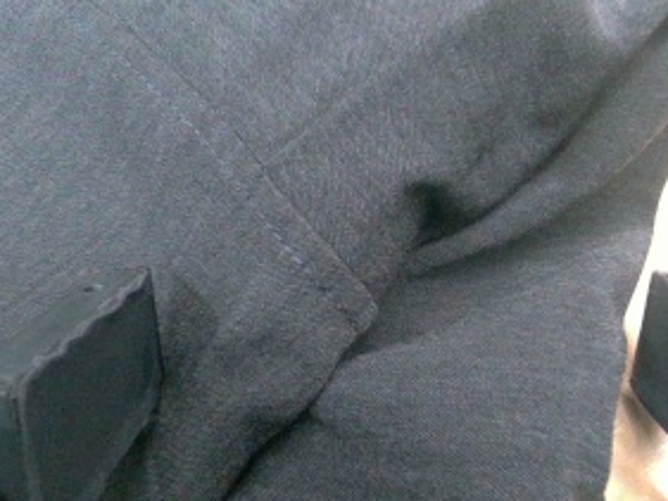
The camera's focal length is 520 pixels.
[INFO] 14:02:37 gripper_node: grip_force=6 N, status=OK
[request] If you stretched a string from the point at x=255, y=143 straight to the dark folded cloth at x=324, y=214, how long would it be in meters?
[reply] around 0.020 m
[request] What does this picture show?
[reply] A close-up of dark grey fabric with stitched seams and folds, with dark gripper fingers at the left and right edges.
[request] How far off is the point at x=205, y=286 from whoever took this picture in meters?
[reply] around 0.097 m
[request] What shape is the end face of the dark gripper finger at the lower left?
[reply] It is flat with straight edges and angular corners.
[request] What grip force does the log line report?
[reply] 6 N
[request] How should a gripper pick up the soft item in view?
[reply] Pinch a raised fold gently
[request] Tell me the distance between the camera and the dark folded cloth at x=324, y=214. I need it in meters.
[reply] around 0.095 m
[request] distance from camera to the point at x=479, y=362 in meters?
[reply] around 0.086 m
